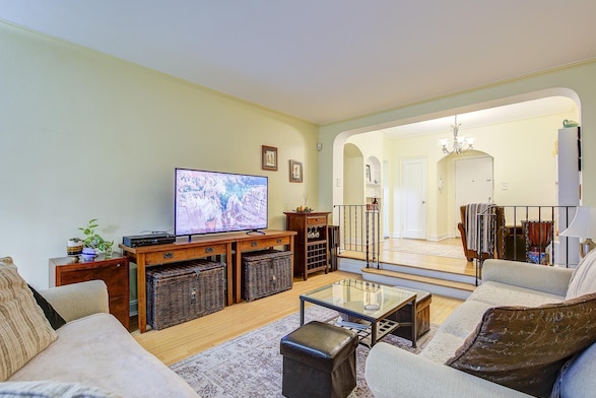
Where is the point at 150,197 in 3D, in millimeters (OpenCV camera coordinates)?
(-1591, -15, 3214)

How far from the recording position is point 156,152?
3.26 metres

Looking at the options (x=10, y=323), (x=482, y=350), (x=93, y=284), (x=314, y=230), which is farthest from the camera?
(x=314, y=230)

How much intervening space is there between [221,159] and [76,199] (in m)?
1.59

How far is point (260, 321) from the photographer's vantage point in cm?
284

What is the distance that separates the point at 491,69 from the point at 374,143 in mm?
3382

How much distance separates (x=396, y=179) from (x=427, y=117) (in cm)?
341

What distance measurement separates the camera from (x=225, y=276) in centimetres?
333

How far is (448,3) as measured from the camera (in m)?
2.06

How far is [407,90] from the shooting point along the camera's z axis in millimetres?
3618

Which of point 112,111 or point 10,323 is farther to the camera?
point 112,111

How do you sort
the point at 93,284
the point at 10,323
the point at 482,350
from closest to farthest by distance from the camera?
the point at 482,350 < the point at 10,323 < the point at 93,284

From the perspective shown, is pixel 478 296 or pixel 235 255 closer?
pixel 478 296

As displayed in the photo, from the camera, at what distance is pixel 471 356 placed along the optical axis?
935 mm

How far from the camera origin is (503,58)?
9.16 feet

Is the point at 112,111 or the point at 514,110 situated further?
the point at 514,110

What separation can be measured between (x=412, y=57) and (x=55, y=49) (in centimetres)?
325

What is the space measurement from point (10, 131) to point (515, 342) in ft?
11.6

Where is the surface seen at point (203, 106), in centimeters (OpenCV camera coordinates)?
(-116, -114, 365)

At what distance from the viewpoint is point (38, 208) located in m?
2.56

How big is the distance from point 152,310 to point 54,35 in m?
2.53

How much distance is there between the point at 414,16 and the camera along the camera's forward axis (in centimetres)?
222

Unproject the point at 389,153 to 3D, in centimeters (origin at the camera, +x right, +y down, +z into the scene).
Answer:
(234, -115, 735)
